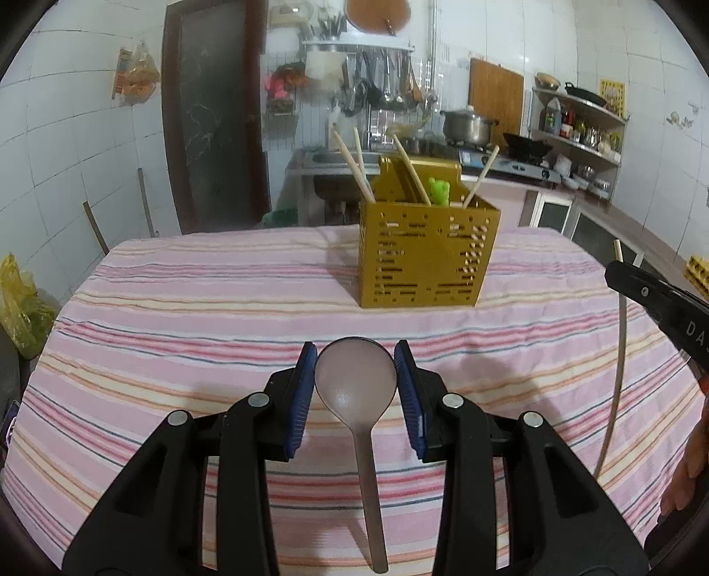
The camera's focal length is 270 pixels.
For my depth test, please say which of the grey-brown spoon at (357, 386) and the mustard-yellow perforated utensil holder at (428, 259) is the farther object. mustard-yellow perforated utensil holder
How far does the surface at (166, 115) lie from the point of view of this shot, in inches? Leave out the unit. 44.0
The surface at (554, 311) is it farther from camera than the surface at (189, 157)? No.
The striped tablecloth at (177, 328) vs the surface at (208, 223): is the first one farther from the camera? No.
Would you say the surface at (512, 324) or the surface at (294, 124) is farther from the camera? surface at (294, 124)
Find the depth of the surface at (215, 387). (in inches) Leave out the unit. 8.7
Estimate the true distance between the striped tablecloth at (177, 328) and the grey-brown spoon at (357, 386). (in inches) Leave out the unit. 10.6
